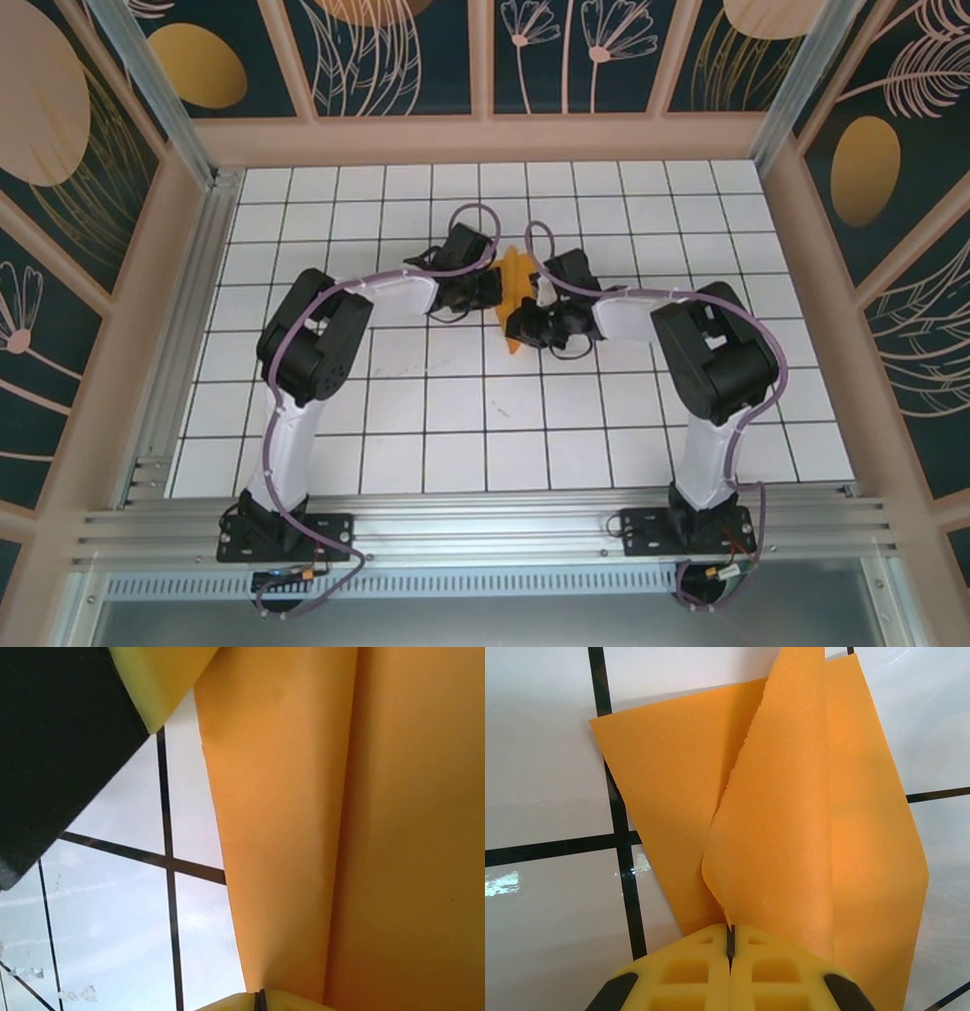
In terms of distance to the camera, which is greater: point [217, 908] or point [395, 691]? Point [217, 908]
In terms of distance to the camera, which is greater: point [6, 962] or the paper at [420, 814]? Point [6, 962]
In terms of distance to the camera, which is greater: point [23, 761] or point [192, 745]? Point [192, 745]
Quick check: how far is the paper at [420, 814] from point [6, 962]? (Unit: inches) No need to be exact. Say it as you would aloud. Eleven inches
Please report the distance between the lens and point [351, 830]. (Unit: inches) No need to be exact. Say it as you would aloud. Three inches
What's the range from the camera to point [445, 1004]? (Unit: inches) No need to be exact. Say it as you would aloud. Three inches
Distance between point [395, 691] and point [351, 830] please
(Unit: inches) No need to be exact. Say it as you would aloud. One inch
